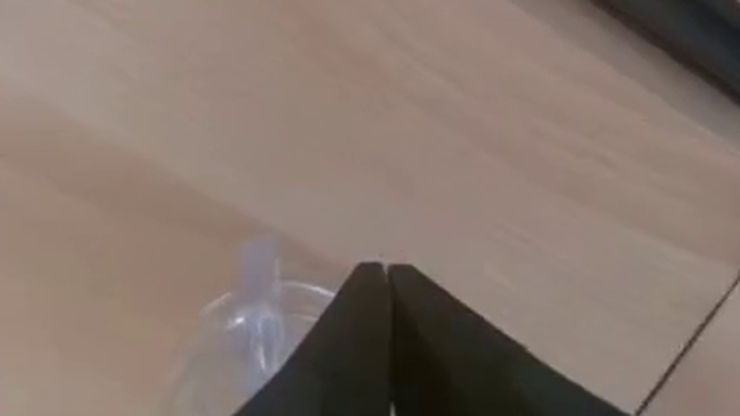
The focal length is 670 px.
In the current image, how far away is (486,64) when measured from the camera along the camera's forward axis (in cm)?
18.6

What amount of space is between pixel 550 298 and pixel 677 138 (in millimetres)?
60

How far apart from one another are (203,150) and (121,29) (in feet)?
0.127

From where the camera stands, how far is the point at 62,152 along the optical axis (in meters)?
0.177

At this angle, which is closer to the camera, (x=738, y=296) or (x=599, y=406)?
(x=599, y=406)

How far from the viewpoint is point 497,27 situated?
183 mm

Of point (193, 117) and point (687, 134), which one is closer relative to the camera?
point (193, 117)

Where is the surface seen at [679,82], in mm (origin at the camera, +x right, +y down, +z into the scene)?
(100, -41, 223)

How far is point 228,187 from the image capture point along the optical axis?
185mm

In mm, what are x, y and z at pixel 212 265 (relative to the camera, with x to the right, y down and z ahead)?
(-46, 17, 190)

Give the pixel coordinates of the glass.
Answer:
[255,322]

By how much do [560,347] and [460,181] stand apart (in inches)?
2.54

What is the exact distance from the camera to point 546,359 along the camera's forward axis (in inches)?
8.45

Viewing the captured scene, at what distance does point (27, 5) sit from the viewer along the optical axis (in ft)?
0.545

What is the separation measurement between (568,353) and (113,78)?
159 mm

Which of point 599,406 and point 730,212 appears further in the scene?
point 730,212

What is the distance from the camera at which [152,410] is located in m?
0.199

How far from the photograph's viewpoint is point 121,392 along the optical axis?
196 mm
